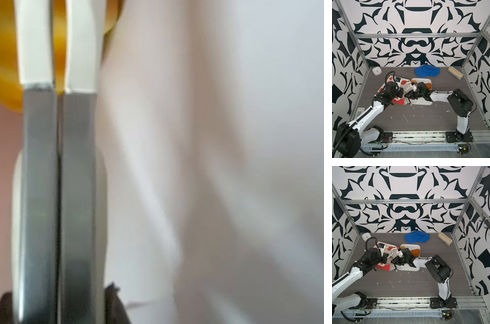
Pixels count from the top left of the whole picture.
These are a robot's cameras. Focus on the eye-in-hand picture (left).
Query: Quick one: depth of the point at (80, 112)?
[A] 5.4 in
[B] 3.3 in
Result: B
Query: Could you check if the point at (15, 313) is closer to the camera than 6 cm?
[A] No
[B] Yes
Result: A
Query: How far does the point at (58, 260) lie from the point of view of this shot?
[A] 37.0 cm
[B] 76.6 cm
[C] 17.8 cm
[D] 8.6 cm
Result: D
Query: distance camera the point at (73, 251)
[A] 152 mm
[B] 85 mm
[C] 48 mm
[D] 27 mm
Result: B
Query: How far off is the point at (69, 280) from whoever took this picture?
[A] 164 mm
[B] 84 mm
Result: B
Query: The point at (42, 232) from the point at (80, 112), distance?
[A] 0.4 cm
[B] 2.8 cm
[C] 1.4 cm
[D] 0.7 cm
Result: B
